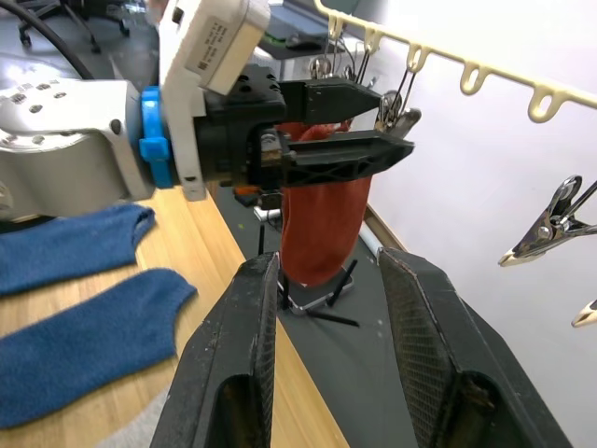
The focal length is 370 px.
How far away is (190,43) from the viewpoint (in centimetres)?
13.0

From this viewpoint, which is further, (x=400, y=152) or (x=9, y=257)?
(x=9, y=257)

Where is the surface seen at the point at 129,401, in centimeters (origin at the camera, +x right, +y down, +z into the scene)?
(-12.9, 13.8, 27.4)

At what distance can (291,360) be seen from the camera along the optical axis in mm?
323

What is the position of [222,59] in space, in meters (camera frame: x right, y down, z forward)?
(-0.029, -0.061, 0.138)

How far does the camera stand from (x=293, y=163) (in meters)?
0.177

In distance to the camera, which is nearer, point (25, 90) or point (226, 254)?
point (25, 90)

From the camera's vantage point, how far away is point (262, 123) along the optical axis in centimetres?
16.8

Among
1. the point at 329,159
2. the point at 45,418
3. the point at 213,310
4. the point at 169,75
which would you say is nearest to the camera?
the point at 213,310

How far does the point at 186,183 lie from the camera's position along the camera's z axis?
17.8 centimetres

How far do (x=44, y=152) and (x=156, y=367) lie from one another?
0.708 feet

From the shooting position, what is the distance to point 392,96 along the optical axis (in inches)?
8.41

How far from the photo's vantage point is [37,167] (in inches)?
5.68

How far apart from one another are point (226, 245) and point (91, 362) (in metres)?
0.174

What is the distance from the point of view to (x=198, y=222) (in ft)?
1.418

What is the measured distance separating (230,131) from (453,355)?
133 mm

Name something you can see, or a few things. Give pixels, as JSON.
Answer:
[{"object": "rust-red sock", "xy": [323, 230]}]
